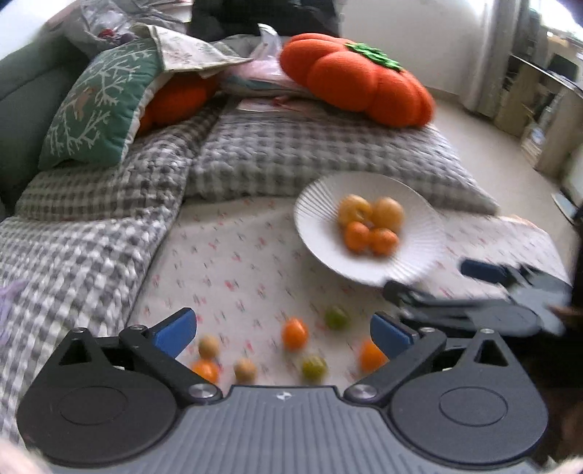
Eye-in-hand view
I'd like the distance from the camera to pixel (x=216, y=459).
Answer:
3.9 cm
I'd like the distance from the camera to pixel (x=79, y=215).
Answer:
42.3 cm
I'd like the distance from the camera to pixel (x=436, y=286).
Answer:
33.9 cm
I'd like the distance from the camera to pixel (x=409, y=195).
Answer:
39.4 cm
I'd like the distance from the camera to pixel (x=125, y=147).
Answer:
40.4 cm
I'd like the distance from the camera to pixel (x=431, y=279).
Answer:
34.7 cm
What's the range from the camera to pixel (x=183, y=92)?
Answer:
49.2 cm
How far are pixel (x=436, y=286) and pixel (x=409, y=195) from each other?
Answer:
14.9 cm
